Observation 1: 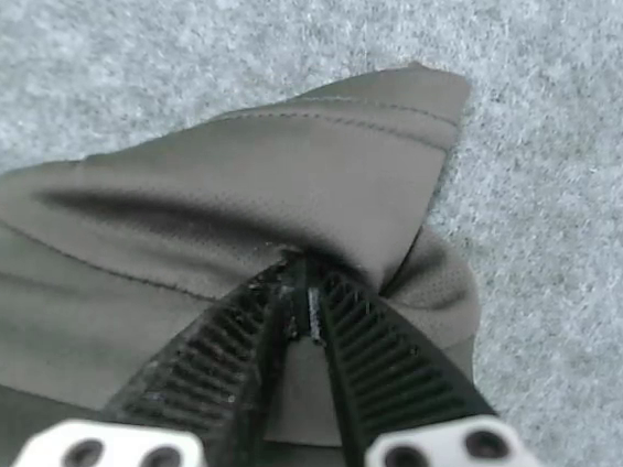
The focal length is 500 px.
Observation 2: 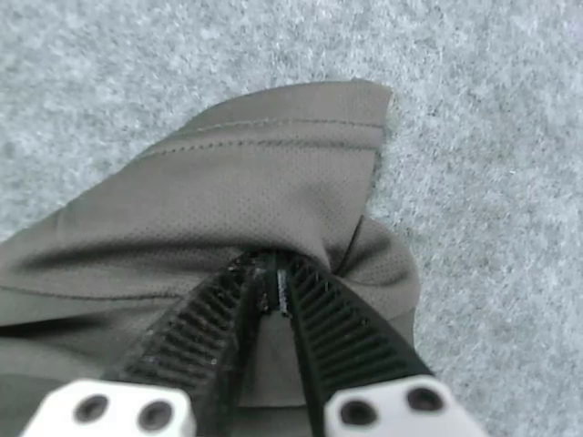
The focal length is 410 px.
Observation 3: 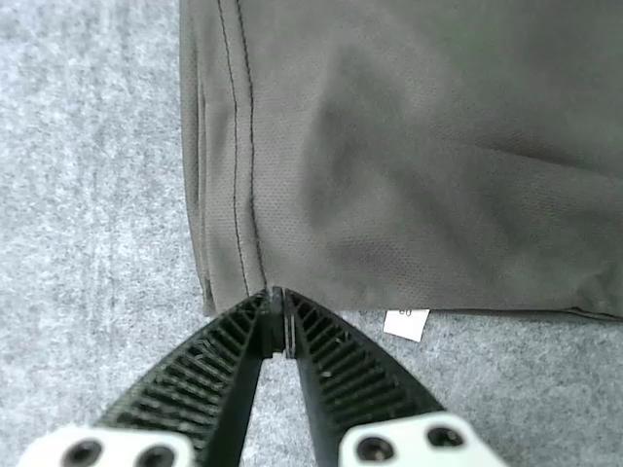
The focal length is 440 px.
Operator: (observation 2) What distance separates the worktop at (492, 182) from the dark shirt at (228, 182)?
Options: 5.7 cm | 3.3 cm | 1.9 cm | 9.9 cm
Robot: 9.9 cm
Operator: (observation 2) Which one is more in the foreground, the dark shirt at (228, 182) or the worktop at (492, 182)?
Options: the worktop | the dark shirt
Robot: the dark shirt
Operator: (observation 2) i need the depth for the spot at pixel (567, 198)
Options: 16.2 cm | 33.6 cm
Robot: 16.2 cm
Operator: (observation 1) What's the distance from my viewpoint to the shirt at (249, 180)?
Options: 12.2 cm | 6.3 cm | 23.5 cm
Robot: 12.2 cm
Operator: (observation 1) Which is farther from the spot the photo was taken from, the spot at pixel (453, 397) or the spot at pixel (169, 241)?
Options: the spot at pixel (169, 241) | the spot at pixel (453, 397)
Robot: the spot at pixel (169, 241)
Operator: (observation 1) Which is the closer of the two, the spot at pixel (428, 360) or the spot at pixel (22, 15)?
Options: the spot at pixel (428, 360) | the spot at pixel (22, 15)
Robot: the spot at pixel (428, 360)
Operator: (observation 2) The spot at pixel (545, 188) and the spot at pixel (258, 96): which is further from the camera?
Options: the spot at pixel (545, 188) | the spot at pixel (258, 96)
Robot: the spot at pixel (545, 188)
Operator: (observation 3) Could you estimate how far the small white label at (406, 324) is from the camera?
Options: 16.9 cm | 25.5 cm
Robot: 16.9 cm
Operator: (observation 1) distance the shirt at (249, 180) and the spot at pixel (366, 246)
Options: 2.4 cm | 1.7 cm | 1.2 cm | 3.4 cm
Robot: 3.4 cm
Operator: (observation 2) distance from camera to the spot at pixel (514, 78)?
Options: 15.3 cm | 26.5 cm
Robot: 15.3 cm
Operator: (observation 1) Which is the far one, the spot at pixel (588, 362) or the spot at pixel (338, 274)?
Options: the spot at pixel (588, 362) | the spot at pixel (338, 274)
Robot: the spot at pixel (588, 362)
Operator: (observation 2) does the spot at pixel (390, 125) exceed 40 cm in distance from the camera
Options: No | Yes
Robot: No
